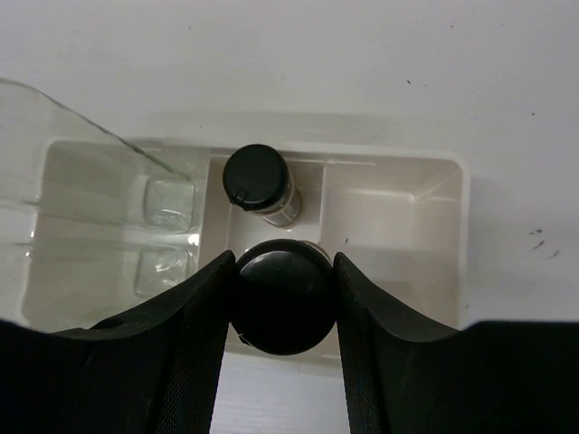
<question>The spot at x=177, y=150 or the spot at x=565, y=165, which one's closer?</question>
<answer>The spot at x=177, y=150 is nearer the lens.</answer>
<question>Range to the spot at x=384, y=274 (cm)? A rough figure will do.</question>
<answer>Looks like 30 cm.</answer>
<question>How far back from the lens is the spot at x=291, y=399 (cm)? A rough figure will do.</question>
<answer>30 cm, roughly.</answer>
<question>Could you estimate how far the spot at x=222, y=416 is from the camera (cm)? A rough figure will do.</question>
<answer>31 cm or so.</answer>
